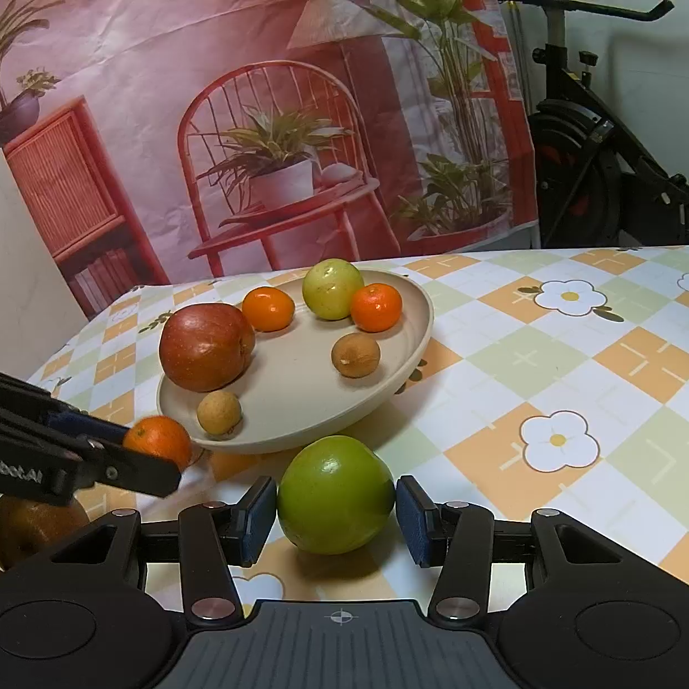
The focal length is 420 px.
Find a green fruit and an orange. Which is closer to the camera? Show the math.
Green fruit: pixel (335, 491), depth ≈ 13.5 cm
Orange: pixel (375, 310), depth ≈ 28.2 cm
Compare the depths: 13.5 < 28.2
Closer to the camera: green fruit
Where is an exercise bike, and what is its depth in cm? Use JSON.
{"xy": [589, 199], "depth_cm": 94.3}
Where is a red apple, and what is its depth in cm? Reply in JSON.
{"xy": [205, 350], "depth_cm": 26.0}
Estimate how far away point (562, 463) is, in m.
0.170
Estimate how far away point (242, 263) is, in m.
0.891
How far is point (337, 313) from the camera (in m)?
0.311
